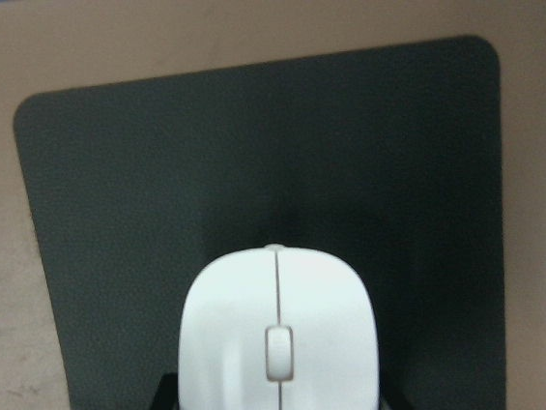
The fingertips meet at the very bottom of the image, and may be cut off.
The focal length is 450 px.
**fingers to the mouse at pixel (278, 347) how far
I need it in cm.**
The gap is 4.2 centimeters.

